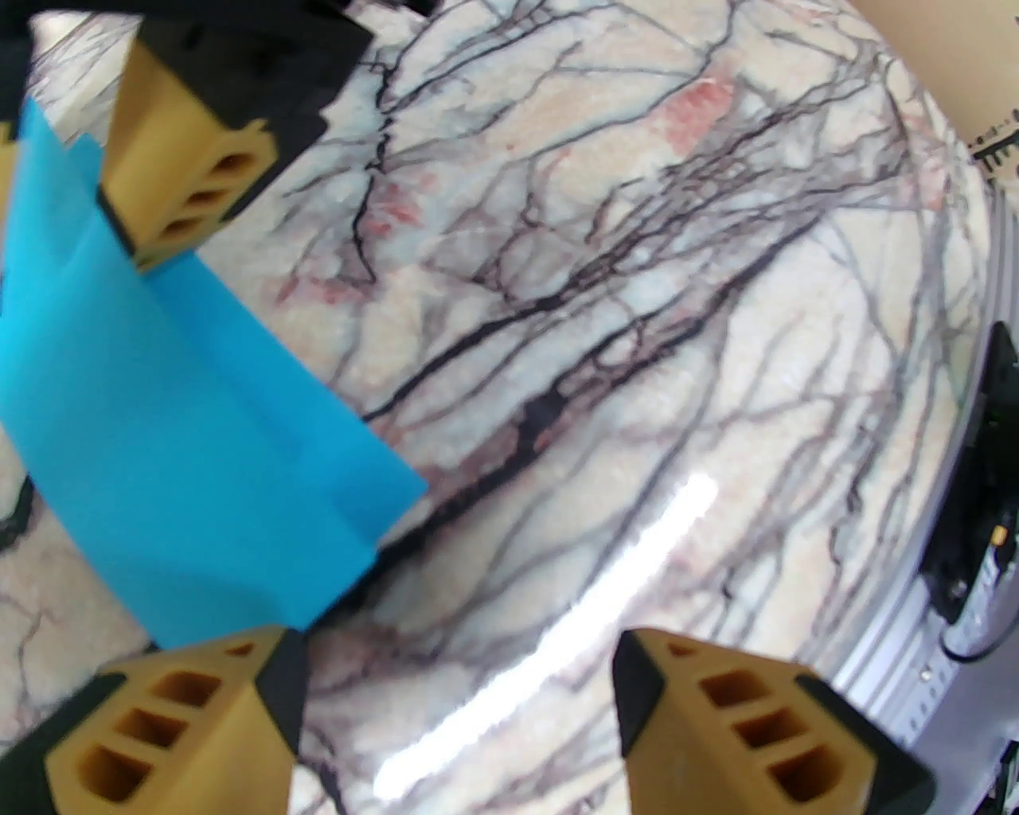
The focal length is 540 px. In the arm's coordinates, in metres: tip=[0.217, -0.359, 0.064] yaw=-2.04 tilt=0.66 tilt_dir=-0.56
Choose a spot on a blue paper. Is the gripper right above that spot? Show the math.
Blue paper: at (203, 471)
Spot straight below the gripper: (421, 586)
Offset right in the picture ≈ -0.052 m
Offset up in the picture ≈ 0.031 m
Picture right, in the arm's axes = (cos(yaw), sin(yaw)) = (cos(-2.04), sin(-2.04)) = (-0.452, -0.892)
Picture up, in the arm's axes = (-sin(yaw), cos(yaw)) = (0.892, -0.452)
Move = offset right · picture right + offset up · picture up = -0.052 · (-0.452, -0.892) + 0.031 · (0.892, -0.452) = (0.051, 0.032) m
New position = tip + move = (0.217, -0.359) + (0.051, 0.032) = (0.268, -0.327) m
Distance to move = √(0.051² + 0.032²) = 0.060 m
Lined up (within 0.02 m)? 0.060 ≥ 0.02, so no
